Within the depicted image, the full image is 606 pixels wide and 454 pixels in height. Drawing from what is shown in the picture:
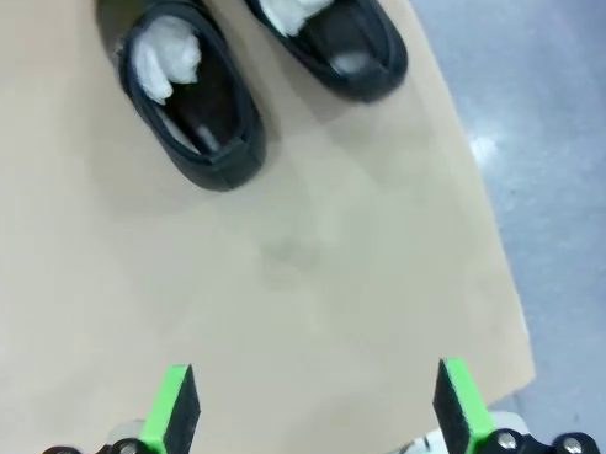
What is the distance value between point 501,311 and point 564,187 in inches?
47.23

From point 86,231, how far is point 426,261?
293 mm

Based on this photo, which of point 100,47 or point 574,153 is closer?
point 100,47

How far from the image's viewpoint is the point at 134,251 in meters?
0.355

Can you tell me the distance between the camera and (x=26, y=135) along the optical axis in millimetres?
342

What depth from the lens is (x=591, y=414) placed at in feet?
4.508

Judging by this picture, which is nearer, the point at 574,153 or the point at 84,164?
the point at 84,164

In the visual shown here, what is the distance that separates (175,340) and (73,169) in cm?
17.1

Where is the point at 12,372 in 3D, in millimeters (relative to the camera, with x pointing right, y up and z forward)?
(-278, -136, 348)

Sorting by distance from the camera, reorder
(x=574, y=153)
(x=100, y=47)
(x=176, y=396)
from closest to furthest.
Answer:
(x=176, y=396) → (x=100, y=47) → (x=574, y=153)

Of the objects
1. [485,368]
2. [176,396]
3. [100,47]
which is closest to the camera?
[176,396]

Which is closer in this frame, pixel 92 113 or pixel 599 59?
pixel 92 113

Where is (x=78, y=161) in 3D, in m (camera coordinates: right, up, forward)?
(-0.192, 0.057, 0.348)

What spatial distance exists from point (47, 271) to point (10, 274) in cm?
4.2

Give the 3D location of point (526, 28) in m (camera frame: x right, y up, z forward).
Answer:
(0.770, 0.696, 1.313)

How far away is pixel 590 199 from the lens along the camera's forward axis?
134.2 centimetres

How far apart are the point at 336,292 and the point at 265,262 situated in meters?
0.064

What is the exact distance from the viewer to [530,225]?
132.8 cm

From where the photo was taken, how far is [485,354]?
15.11 inches

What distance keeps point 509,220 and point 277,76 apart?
1.183 metres

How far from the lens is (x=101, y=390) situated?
1.169 feet

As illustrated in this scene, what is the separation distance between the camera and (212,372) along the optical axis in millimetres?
364

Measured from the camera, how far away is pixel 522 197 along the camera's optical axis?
4.344ft
